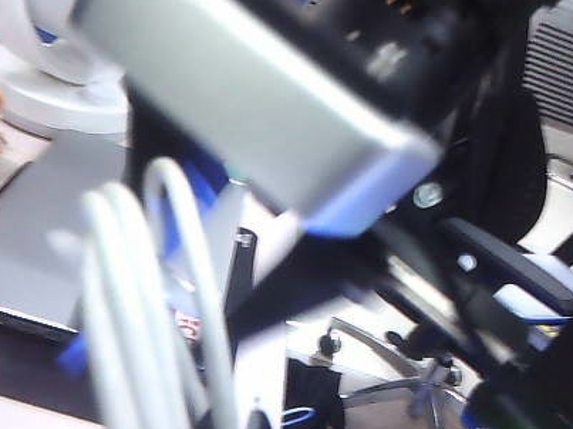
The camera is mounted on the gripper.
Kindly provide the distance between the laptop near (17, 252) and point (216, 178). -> 0.425m
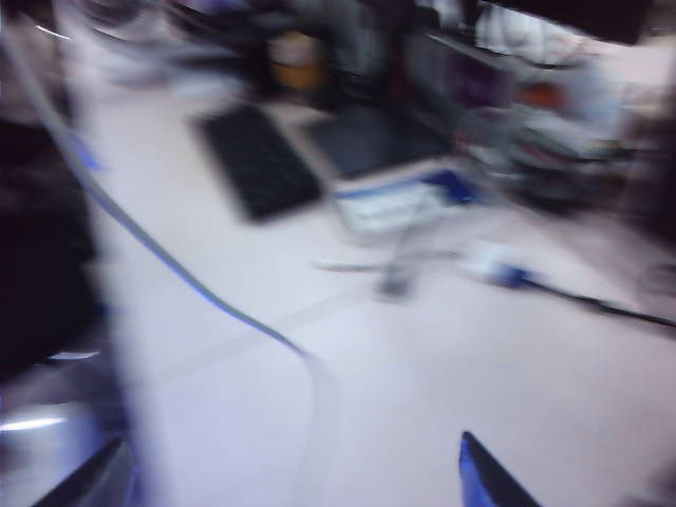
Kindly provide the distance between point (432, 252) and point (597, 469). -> 0.308m
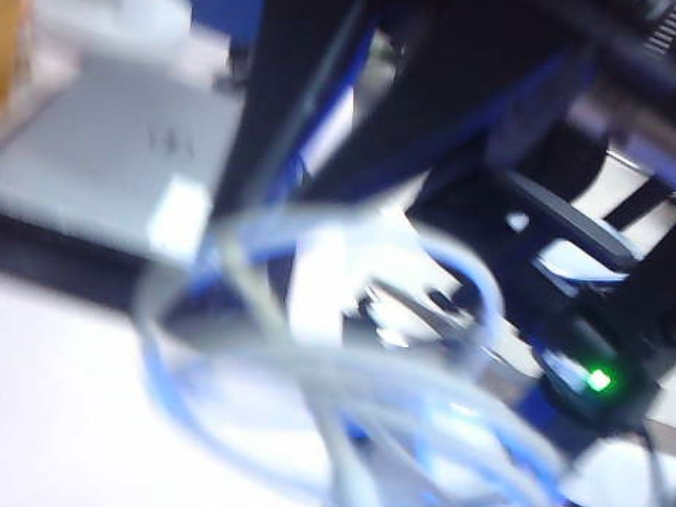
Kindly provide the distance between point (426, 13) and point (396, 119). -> 0.027m
